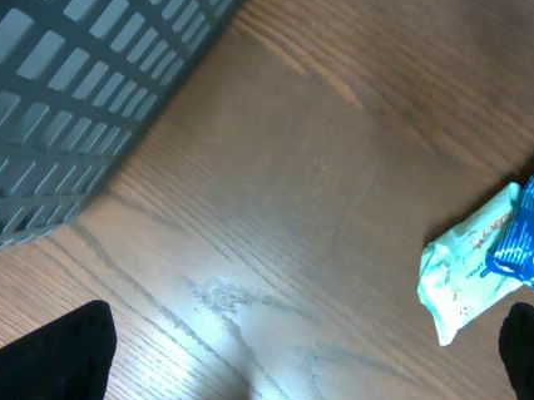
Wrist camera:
Centering the tool tip on the pale green packet calls for a sideways translation of twelve centimetres to the right.
